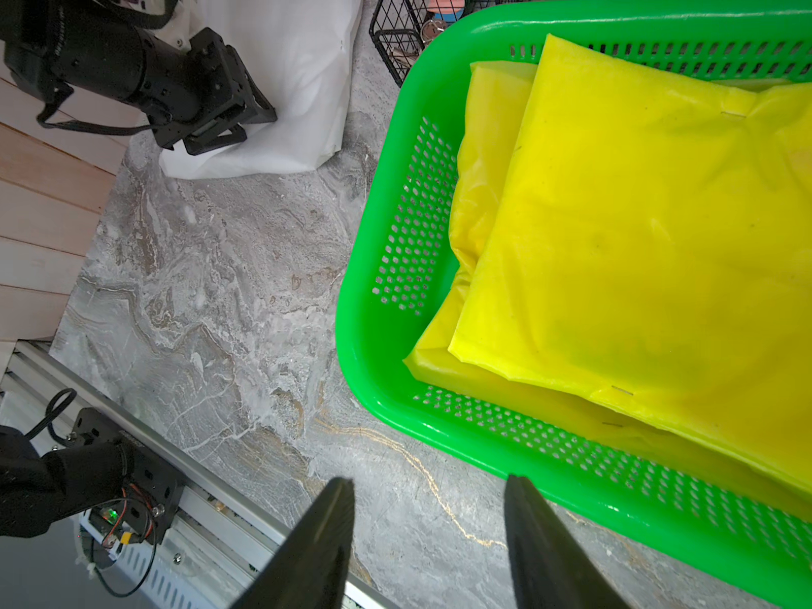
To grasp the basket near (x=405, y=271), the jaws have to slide left.
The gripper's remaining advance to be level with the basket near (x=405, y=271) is 0.180 m.
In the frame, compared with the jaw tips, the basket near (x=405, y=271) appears higher.
